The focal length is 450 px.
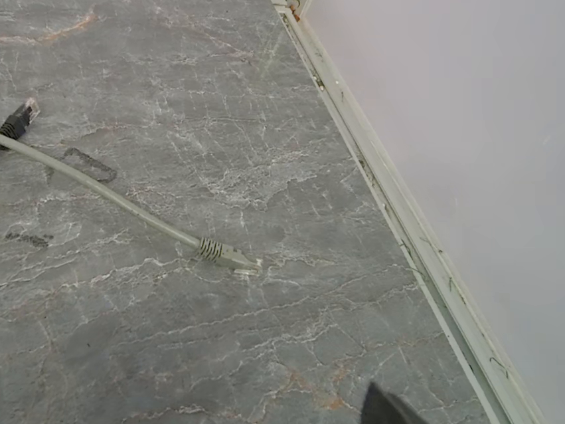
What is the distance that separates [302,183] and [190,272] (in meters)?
0.126

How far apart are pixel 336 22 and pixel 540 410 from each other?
0.393 m

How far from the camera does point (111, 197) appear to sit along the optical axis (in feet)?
0.897

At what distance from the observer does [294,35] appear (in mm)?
506

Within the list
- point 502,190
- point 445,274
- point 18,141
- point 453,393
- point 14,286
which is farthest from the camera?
point 445,274

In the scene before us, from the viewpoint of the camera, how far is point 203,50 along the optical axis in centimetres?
42.8

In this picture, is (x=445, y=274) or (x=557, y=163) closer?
(x=557, y=163)

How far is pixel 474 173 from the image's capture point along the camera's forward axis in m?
0.421

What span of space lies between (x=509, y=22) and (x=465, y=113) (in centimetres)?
7.1

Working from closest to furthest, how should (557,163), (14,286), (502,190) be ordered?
(14,286) → (557,163) → (502,190)

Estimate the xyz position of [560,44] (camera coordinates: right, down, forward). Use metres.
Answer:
(0.182, -0.110, 0.361)

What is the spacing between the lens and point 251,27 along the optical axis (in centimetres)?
48.3

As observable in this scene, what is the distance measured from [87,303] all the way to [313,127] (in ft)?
0.821

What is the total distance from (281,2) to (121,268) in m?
0.422

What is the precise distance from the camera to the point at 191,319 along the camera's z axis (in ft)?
0.883

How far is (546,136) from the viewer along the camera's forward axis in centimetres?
37.3

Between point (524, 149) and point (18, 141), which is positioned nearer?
point (18, 141)

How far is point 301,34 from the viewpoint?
0.515 meters

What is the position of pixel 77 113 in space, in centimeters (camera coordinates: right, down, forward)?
(-16.0, -7.2, 32.0)

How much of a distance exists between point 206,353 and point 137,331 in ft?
0.133

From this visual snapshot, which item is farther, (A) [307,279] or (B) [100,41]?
(B) [100,41]

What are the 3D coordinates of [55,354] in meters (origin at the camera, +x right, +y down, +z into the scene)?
(-0.120, 0.072, 0.223)

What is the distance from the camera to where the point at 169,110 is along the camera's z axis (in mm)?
361
